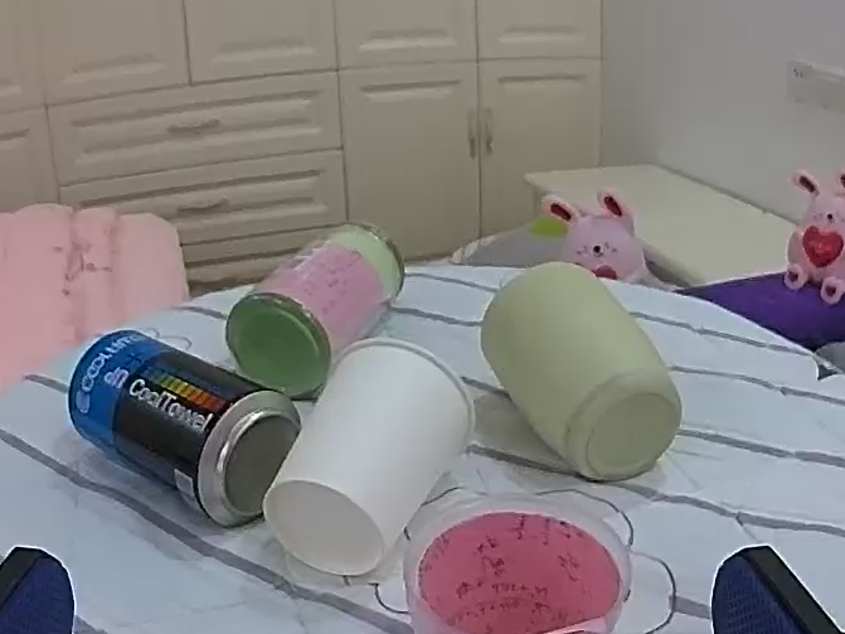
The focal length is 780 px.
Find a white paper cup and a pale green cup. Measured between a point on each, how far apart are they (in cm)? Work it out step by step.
White paper cup: pixel (374, 454), depth ≈ 29.6 cm
Pale green cup: pixel (582, 391), depth ≈ 33.4 cm
Difference across the image ≈ 9.3 cm
Depth difference = 33.4 - 29.6 = 3.8 cm
Straight-line distance = √(difference across the image² + depth difference²) = √(9.3² + 3.8²) = 10.0 cm
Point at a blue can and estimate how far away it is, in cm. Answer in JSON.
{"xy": [185, 422], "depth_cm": 32.2}
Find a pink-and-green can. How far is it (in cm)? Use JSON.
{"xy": [317, 315], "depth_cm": 41.7}
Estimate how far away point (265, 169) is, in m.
2.043
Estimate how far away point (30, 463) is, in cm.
38.1
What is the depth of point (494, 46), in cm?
205.3
